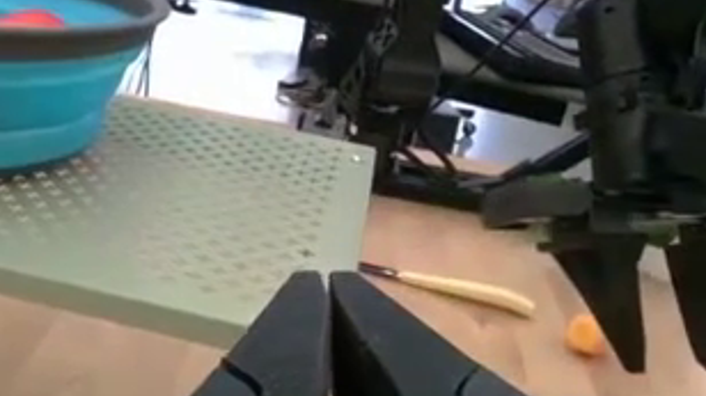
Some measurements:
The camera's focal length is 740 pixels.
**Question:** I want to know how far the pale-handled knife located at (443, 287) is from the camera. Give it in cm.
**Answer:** 63.0

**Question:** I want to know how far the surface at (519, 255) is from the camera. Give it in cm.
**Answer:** 73.7

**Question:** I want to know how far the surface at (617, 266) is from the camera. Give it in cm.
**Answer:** 40.0

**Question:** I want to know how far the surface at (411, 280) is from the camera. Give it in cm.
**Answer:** 63.5

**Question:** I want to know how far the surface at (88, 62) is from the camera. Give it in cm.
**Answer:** 30.6

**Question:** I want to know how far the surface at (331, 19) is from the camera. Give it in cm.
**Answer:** 118.8

